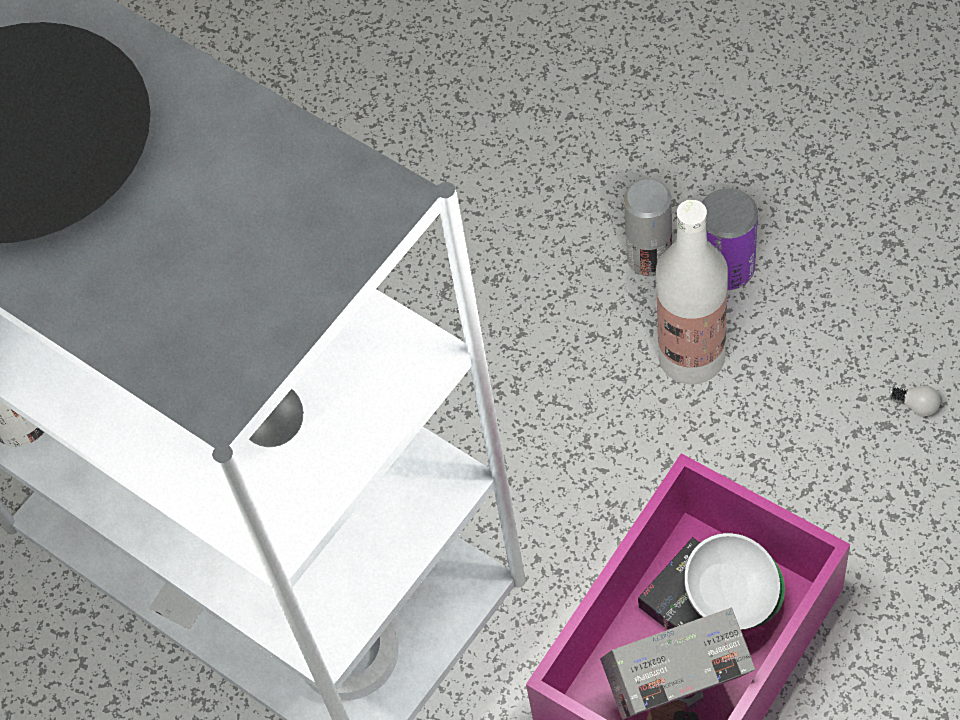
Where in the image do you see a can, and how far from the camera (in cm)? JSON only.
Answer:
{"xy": [647, 224], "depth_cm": 233.7}

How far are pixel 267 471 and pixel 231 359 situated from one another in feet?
0.831

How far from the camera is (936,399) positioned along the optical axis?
7.543ft

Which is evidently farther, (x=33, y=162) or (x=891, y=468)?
(x=891, y=468)

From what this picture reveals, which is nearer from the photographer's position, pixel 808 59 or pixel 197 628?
pixel 197 628

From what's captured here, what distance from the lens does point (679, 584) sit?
2218 millimetres

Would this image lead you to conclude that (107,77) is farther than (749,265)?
No

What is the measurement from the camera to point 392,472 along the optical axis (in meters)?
2.047

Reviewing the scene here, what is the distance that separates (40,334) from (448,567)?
79.4 centimetres

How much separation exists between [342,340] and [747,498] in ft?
1.771

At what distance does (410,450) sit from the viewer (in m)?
2.057

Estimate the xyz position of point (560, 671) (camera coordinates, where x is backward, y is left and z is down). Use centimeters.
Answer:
(-213.8, -8.2, 31.9)

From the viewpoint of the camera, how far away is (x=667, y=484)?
85.74 inches

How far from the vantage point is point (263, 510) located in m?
1.761

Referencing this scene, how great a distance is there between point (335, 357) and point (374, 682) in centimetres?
49.5

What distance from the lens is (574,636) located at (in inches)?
83.46

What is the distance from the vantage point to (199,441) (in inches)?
59.86

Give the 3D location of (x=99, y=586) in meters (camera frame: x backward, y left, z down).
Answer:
(-2.292, 0.417, 0.248)
